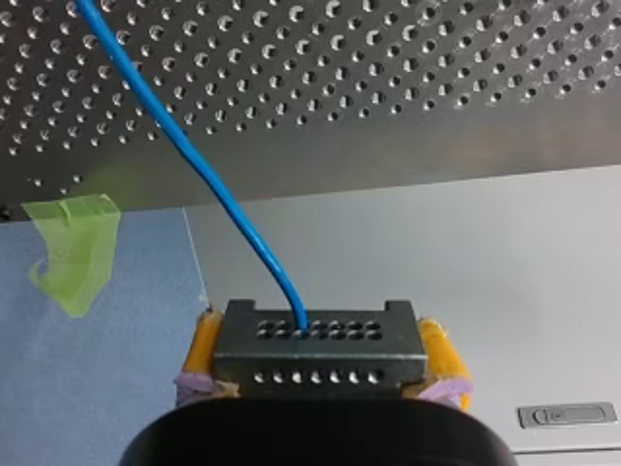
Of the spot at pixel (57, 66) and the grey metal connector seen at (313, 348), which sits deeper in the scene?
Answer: My answer is the spot at pixel (57, 66).
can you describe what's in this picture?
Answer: a gripper with orange and purple fingers holds a dark grey block with rows of holes and a blue cable running from it, near a perforated metal surface, a blue panel with green tape and a pale grey surface.
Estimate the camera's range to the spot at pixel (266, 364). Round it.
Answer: It's 11 centimetres away.
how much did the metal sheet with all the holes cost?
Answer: i can't tell its price from a photo.
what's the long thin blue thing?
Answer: a cable or wire
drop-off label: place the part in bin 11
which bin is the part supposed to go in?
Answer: bin 11
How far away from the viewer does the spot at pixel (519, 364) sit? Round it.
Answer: 74 centimetres, roughly.
